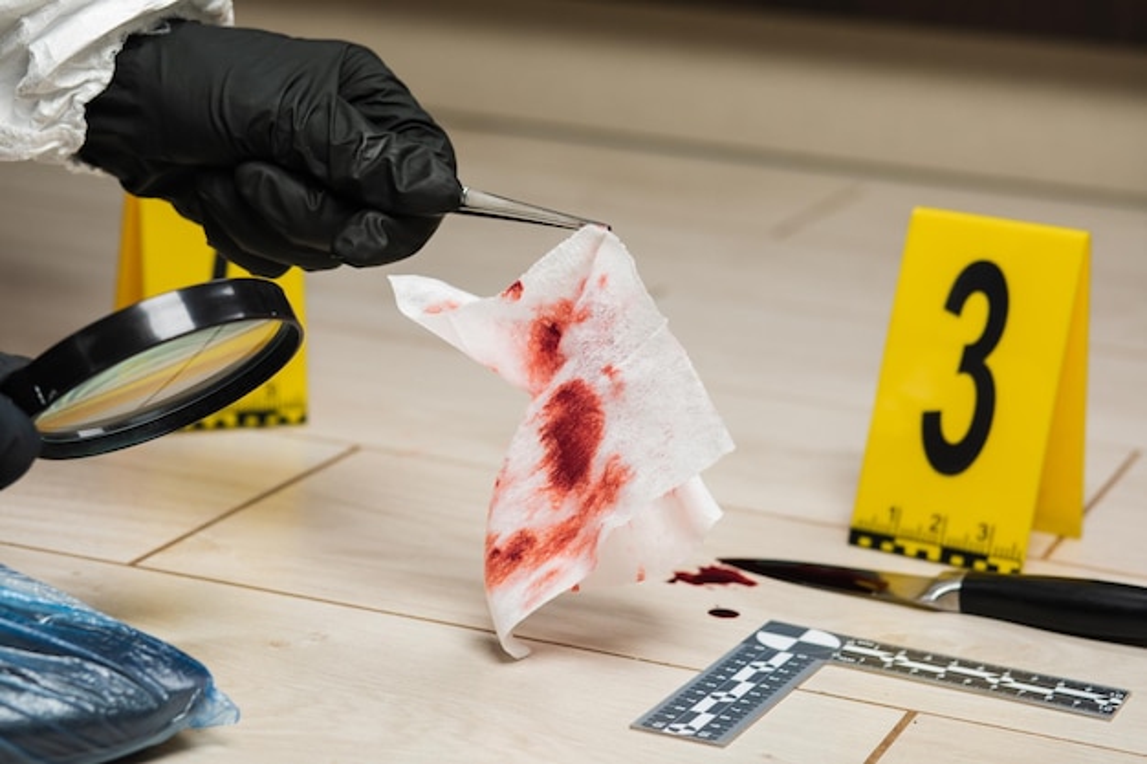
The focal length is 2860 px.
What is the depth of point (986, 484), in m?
1.05
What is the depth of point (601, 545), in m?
0.94
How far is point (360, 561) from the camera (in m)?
1.02
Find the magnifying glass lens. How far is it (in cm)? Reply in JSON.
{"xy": [156, 380], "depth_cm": 88.9}
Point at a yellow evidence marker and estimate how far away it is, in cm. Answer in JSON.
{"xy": [981, 392], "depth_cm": 105.0}
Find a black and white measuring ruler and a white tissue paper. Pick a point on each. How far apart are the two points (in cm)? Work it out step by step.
Black and white measuring ruler: at (816, 647), depth ≈ 95.7 cm
White tissue paper: at (581, 427), depth ≈ 93.8 cm
Gap across the image ≈ 10.8 cm
Depth gap = 95.7 - 93.8 = 1.9 cm
Straight-line distance = sqrt(gap across the image^2 + depth gap^2) = sqrt(10.8^2 + 1.9^2) = 11.0 cm
